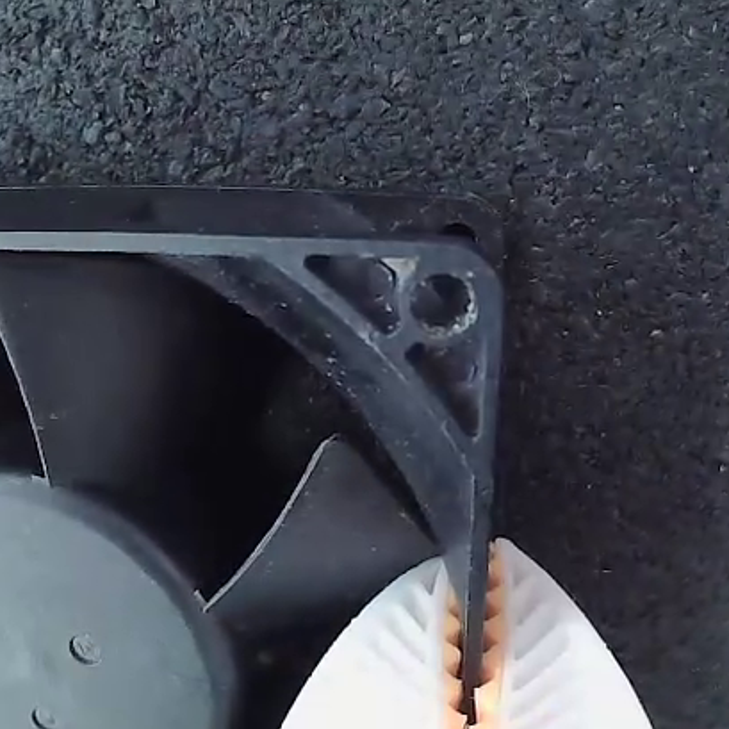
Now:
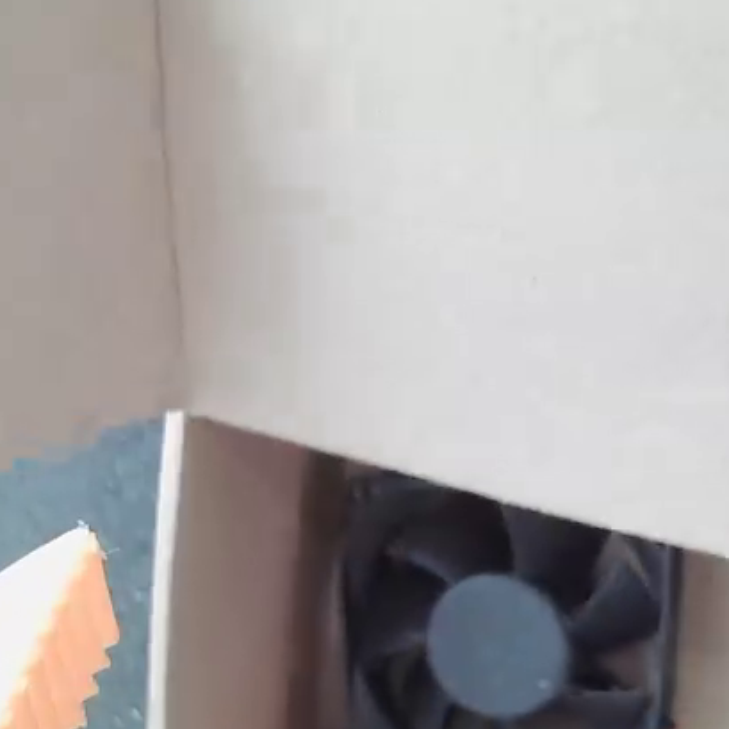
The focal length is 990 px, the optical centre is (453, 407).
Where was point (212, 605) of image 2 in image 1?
out of view
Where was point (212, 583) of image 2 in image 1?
out of view
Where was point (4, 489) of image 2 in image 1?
out of view
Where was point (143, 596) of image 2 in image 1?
out of view
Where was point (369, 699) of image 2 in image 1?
out of view
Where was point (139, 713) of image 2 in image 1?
out of view
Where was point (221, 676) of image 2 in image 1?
out of view
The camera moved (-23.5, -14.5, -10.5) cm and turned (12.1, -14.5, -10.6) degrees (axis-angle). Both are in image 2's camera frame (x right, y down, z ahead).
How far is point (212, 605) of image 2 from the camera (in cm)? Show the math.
Match in image 1: out of view, so can't triangulate
Estimated depth ≈ 25.1 cm
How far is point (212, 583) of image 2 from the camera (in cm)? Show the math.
Match in image 1: out of view, so can't triangulate
Estimated depth ≈ 25.0 cm
